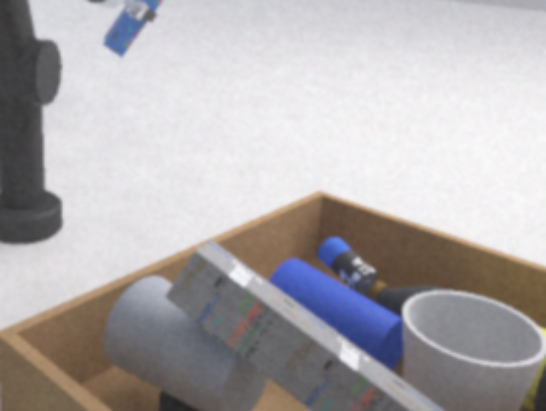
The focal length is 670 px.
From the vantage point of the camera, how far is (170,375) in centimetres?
45.6

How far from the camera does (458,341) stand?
545 millimetres

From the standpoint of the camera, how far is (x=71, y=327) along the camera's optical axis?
0.489m

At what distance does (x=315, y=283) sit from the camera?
575 mm

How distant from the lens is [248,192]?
922 millimetres

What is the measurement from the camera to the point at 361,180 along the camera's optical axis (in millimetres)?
1003

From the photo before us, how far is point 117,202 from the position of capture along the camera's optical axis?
849 mm

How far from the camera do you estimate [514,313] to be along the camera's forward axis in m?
0.522

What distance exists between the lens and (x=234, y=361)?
1.454 feet

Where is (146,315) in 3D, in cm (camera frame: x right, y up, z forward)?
(-9.0, -7.8, 47.2)
